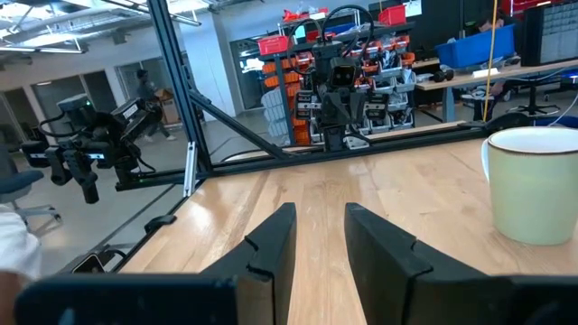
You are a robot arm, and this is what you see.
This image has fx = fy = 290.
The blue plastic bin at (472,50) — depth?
Its depth is about 82.4 inches.
